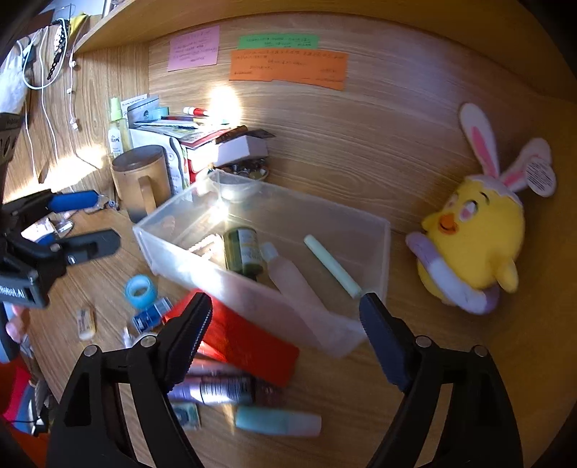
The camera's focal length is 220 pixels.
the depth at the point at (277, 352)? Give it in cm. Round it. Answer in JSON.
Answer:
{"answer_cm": 19}
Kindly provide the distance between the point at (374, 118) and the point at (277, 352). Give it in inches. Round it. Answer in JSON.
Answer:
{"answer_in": 13}
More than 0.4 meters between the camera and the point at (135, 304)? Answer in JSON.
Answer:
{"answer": false}
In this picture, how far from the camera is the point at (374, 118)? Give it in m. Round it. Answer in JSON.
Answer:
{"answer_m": 0.28}
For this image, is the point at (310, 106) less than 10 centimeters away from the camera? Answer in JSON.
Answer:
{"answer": false}
